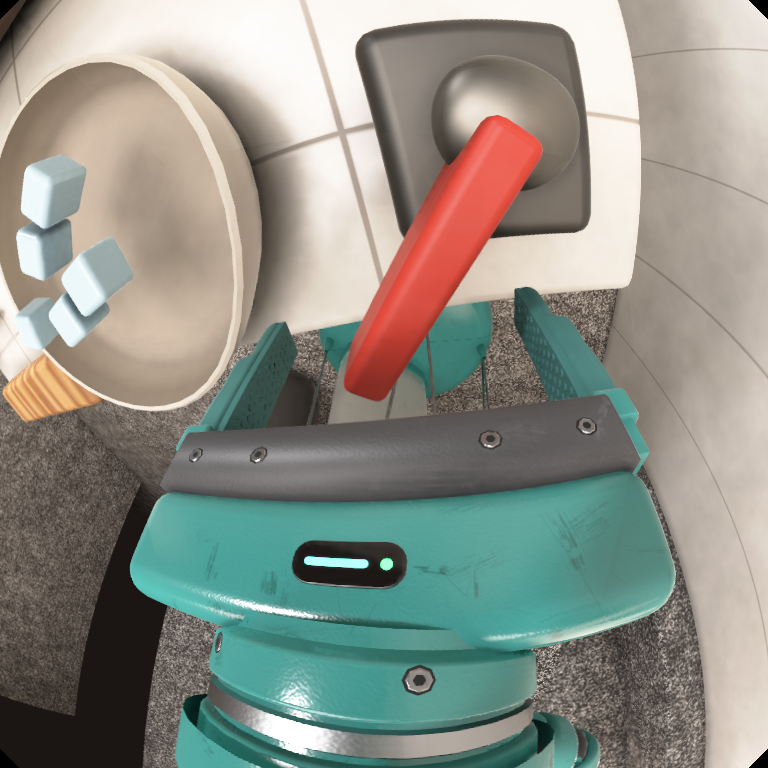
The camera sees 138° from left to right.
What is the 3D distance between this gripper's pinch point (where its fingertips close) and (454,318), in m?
0.75

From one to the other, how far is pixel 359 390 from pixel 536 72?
135mm

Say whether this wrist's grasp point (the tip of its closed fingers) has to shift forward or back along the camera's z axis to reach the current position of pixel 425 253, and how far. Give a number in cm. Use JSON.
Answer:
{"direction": "back", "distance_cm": 5.9}

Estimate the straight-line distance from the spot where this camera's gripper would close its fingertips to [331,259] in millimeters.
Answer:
105

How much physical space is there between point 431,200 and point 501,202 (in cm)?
2.5

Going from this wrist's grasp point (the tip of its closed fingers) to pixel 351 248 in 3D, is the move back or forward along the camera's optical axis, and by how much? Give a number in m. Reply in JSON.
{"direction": "forward", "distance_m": 0.066}

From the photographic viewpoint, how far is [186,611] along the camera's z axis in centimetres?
4.3

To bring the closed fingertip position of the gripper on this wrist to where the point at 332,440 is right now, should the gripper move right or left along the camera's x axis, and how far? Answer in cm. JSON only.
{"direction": "left", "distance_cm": 1.8}

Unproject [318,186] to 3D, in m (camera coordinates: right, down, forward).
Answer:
(-0.044, -0.133, 0.184)

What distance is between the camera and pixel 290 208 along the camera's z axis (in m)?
0.19

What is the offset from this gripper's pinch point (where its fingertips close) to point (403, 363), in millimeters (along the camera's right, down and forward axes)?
(0, 23, -29)

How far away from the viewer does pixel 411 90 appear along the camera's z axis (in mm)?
79

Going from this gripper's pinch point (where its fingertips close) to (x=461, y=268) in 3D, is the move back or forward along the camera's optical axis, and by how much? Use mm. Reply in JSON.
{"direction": "back", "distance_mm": 56}

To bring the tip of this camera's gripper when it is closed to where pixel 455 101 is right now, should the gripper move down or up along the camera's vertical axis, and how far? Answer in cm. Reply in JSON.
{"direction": "up", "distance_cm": 5.3}

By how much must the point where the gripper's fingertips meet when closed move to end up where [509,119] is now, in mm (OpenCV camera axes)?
(30, -46, -84)

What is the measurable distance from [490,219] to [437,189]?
2.2 cm

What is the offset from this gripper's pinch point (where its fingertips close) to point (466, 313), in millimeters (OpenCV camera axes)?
(221, -164, 696)

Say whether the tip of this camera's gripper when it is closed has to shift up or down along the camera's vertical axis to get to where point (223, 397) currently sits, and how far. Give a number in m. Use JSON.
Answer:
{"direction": "down", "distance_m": 0.036}

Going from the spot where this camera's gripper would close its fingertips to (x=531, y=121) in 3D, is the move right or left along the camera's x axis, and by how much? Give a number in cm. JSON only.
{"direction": "right", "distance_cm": 3.6}

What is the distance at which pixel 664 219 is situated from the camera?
565mm
